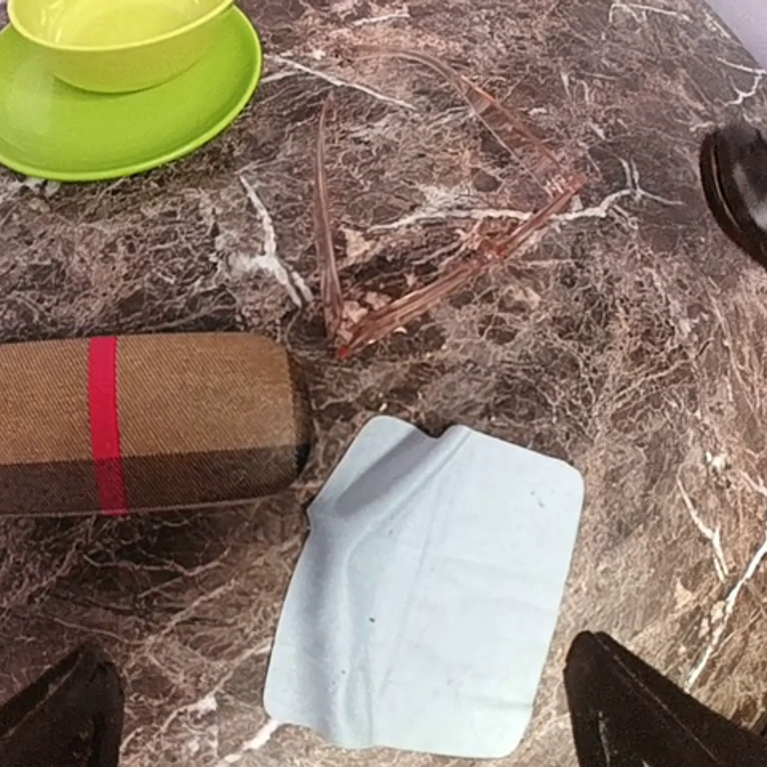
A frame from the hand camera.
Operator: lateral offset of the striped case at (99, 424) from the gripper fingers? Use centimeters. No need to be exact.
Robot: 8 cm left.
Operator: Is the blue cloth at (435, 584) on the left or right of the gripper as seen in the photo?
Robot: The blue cloth at (435, 584)? right.
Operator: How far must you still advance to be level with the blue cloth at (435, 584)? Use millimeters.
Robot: Close to 97 mm.
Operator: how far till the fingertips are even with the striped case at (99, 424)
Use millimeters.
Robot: 83 mm along the approach axis.
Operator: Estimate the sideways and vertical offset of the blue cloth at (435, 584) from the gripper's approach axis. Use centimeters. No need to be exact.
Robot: Move the gripper 4 cm right and 7 cm down.
